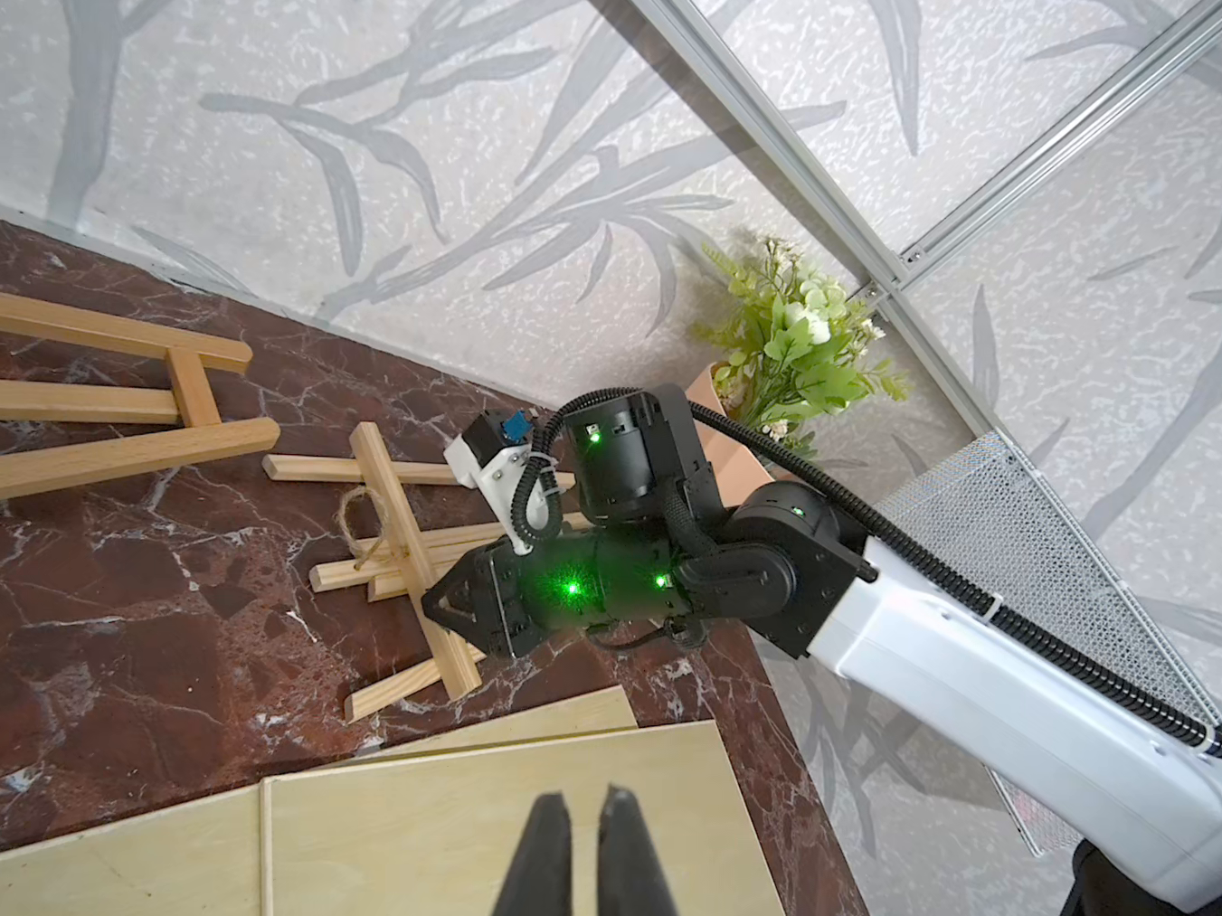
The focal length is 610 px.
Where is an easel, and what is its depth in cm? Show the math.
Location: (416, 554)
Edge pixels: (358, 425), (446, 689)
Apparent size = sqrt((446 - 358)^2 + (689 - 425)^2) = 278 px
Real size ≈ 20.8 cm
Depth = focal length * real size / apparent size = 610 * 20.8 / 278 = 45.6 cm
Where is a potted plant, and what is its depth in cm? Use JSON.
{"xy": [796, 335], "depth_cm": 62.6}
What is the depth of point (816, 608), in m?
0.301
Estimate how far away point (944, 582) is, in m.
0.303
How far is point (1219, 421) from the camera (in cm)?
60.2
